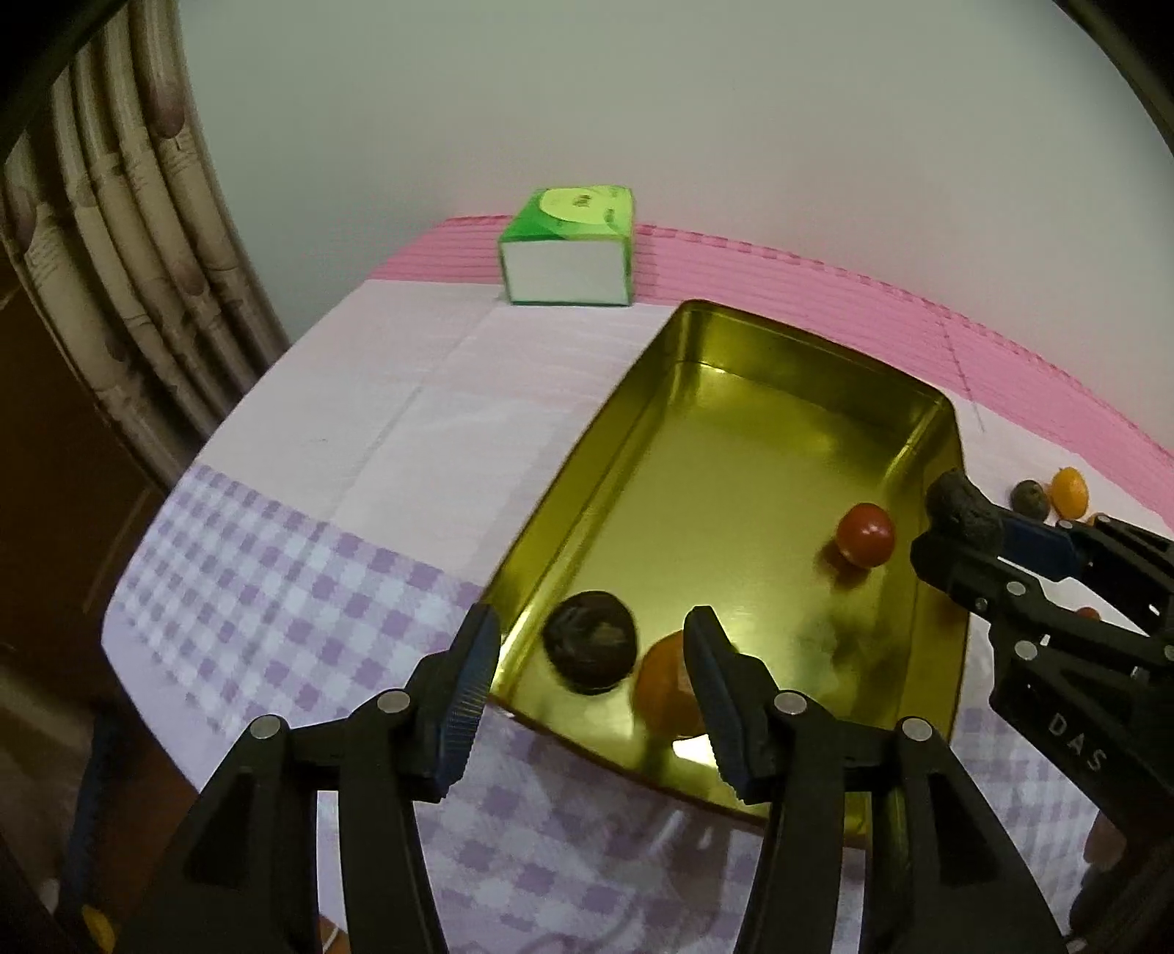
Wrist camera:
Can you tell whether the dark wrinkled fruit seen at 588,634 is broader than 2 cm? Write 1 for yes and 0 for no.
=> 1
How far away from the viewer does the dark wrinkled fruit seen at 588,634 sit?
=> About 16 cm.
